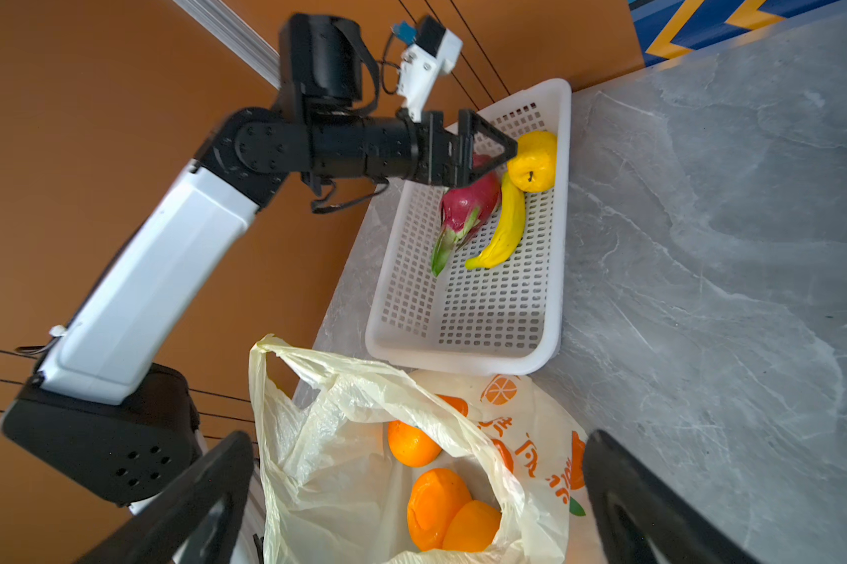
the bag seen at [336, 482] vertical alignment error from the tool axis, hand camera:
30 centimeters down
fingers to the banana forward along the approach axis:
36 centimeters
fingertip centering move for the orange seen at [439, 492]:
3 centimeters right, then 28 centimeters down
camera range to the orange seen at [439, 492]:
36 centimeters
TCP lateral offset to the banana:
13 centimeters right
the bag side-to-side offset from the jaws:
9 centimeters left
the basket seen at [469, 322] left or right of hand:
right
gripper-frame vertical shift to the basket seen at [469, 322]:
21 centimeters down
